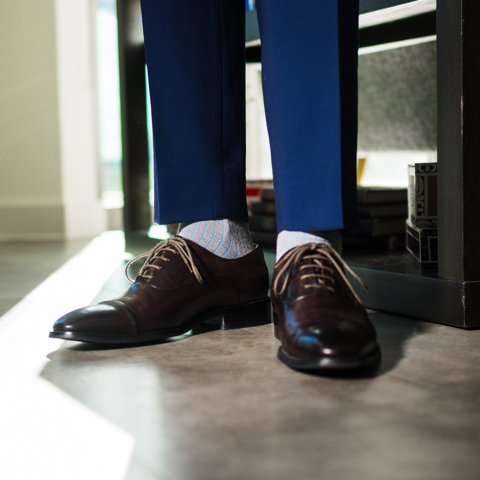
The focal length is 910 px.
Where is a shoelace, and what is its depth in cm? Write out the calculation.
Location: (318, 259)
Opposite edges: (282, 265), (361, 279)
Size in the image = sqrt((361 - 282)^2 + (279 - 265)^2) = 80 px
True size: about 9.5 cm
Depth = focal length * true size / size in the image = 910 * 9.5 / 80 = 108.1 cm
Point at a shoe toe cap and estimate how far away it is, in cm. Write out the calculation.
Location: (333, 341)
Opposite edges: (292, 345), (374, 339)
Size in the image = sqrt((374 - 292)^2 + (345 - 339)^2) = 82 px
True size: about 9.0 cm
Depth = focal length * true size / size in the image = 910 * 9.0 / 82 = 99.9 cm
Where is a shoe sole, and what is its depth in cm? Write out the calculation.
Location: (223, 314)
Opposite edges: (50, 337), (269, 312)
Size in the image = sqrt((269 - 50)^2 + (337 - 312)^2) = 220 px
True size: about 29.5 cm
Depth = focal length * true size / size in the image = 910 * 29.5 / 220 = 122.0 cm
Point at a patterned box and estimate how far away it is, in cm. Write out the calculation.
Location: (423, 195)
Opposite edges: (422, 163), (424, 226)
Size in the image = sqrt((424 - 422)^2 + (226 - 163)^2) = 63 px
True size: about 9.7 cm
Depth = focal length * true size / size in the image = 910 * 9.7 / 63 = 140.1 cm
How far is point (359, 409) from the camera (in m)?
0.919
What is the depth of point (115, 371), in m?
1.042
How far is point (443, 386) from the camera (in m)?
0.977
